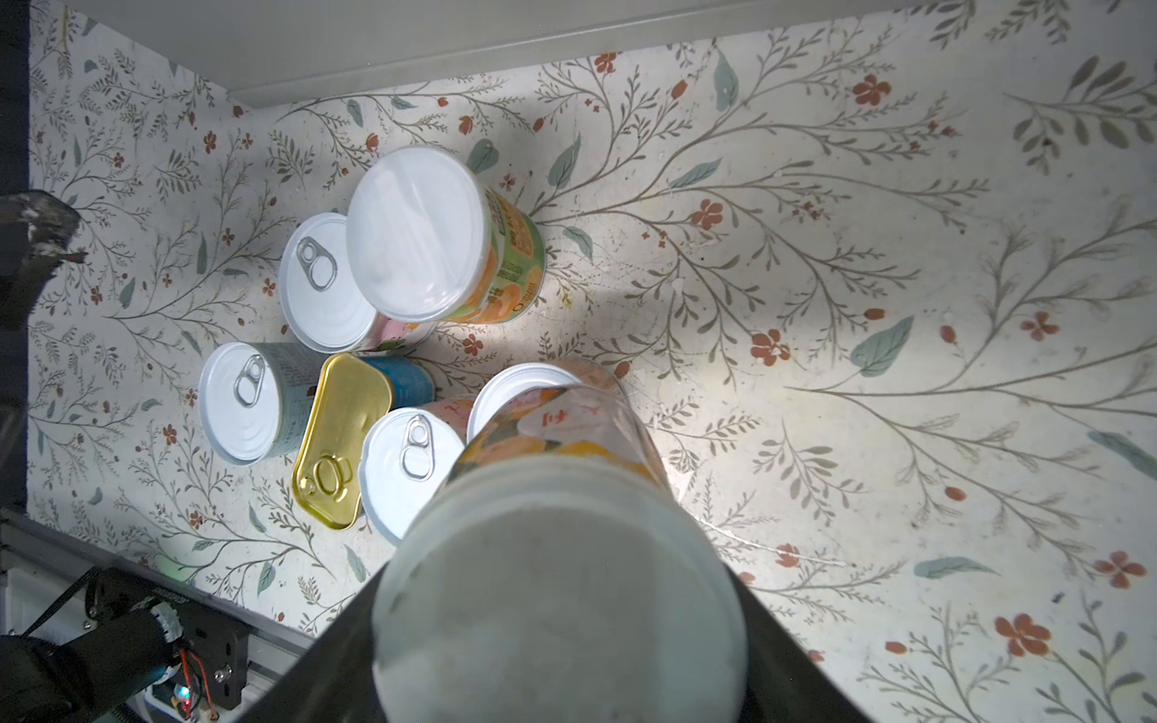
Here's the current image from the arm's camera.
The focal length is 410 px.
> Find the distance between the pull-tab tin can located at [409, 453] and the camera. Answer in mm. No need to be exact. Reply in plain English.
Measured from the camera, the pull-tab tin can located at [409, 453] is 222 mm away.
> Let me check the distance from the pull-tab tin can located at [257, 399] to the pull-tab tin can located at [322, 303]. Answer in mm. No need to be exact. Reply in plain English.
The distance from the pull-tab tin can located at [257, 399] to the pull-tab tin can located at [322, 303] is 78 mm.
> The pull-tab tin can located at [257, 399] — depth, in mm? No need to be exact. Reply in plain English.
The pull-tab tin can located at [257, 399] is at a depth of 256 mm.
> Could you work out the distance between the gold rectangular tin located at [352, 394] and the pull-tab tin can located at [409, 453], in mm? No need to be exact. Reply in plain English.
The Euclidean distance from the gold rectangular tin located at [352, 394] to the pull-tab tin can located at [409, 453] measures 58 mm.
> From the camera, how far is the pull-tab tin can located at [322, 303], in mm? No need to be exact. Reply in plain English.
The scene depth at the pull-tab tin can located at [322, 303] is 237 mm.
